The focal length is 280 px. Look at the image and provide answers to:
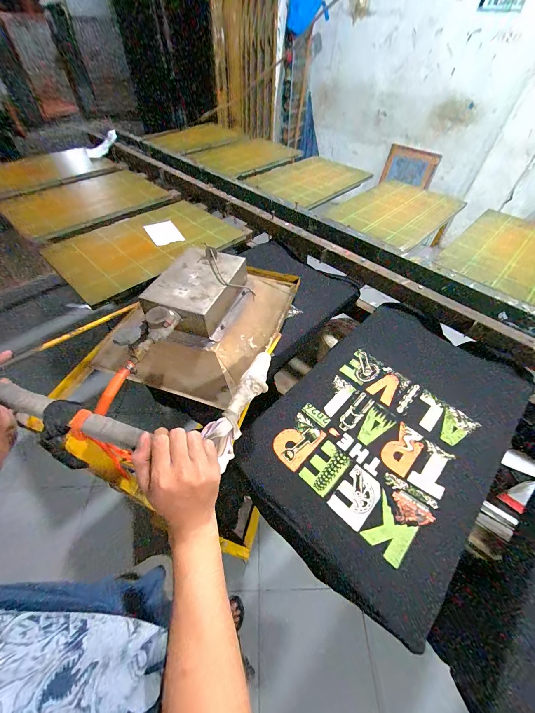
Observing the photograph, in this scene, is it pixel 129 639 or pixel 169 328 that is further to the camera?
pixel 169 328

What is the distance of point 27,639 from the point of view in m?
0.208

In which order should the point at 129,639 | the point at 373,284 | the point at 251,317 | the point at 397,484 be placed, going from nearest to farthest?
the point at 129,639 < the point at 397,484 < the point at 251,317 < the point at 373,284

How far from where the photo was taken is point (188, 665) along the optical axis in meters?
0.273

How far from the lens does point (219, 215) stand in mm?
1184

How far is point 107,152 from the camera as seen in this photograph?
4.685ft

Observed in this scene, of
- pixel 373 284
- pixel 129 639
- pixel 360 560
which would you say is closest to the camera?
pixel 129 639

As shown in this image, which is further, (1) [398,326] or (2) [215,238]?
(2) [215,238]

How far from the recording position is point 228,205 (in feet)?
3.846

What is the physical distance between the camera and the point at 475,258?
3.246 ft

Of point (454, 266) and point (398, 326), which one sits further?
point (454, 266)

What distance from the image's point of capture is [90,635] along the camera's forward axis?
9.61 inches

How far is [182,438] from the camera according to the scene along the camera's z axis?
331 millimetres

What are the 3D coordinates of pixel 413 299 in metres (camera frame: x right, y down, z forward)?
(0.420, -0.163, 0.804)

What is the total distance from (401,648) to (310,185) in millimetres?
2026

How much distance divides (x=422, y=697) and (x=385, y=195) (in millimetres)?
1988

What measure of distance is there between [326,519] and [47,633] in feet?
1.265

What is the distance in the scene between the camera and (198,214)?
3.858ft

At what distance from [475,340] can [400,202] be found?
87.1 cm

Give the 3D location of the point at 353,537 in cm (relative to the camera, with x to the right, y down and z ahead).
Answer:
(14.3, 30.0, 46.4)

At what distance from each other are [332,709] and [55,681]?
4.619ft

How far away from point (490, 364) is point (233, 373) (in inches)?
26.93

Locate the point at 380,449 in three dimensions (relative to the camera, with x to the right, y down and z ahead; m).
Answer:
(0.224, 0.184, 0.552)
